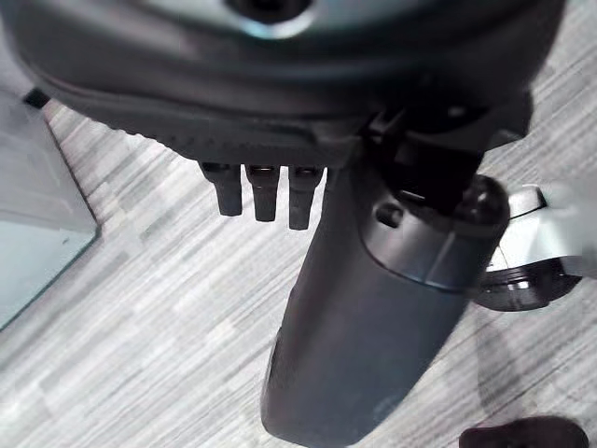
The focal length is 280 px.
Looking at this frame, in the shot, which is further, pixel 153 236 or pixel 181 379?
pixel 153 236

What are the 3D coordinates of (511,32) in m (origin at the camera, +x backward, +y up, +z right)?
(-0.037, 0.027, 0.029)

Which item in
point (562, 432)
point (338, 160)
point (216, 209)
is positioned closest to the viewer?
point (338, 160)

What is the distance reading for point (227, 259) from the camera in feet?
2.267

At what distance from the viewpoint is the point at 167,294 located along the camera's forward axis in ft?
2.372

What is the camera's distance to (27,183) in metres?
0.681

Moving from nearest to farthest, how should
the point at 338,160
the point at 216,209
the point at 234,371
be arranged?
the point at 338,160
the point at 234,371
the point at 216,209

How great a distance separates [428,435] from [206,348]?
500 mm

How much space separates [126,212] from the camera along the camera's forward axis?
79.4cm

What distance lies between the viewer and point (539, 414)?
1.589 feet

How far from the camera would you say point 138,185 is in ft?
2.608

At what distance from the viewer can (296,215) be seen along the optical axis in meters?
0.163

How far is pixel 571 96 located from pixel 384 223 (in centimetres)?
70.9

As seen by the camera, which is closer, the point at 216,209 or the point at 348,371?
the point at 348,371

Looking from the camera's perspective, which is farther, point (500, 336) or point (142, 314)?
point (142, 314)

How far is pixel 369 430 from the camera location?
0.094 m

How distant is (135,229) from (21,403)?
0.634 metres

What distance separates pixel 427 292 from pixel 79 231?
2.954 feet

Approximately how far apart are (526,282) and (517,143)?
27.1 centimetres

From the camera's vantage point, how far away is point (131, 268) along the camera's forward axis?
2.514 feet

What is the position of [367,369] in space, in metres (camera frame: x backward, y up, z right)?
(-0.073, -0.035, 0.018)

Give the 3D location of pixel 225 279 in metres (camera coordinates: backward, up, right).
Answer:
(-0.685, -0.111, -0.177)

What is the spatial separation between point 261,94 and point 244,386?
703 millimetres
